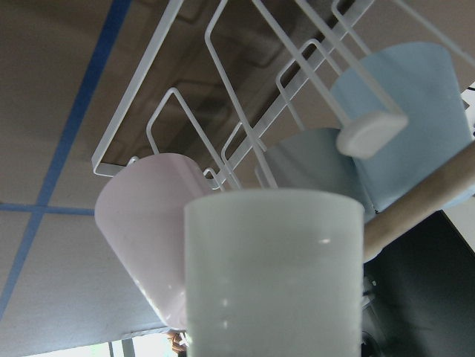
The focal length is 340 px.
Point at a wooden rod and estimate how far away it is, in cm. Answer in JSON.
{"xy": [454, 176], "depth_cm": 13.6}
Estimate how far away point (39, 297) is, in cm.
43.6
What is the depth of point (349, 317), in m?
0.101
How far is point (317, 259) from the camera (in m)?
0.097
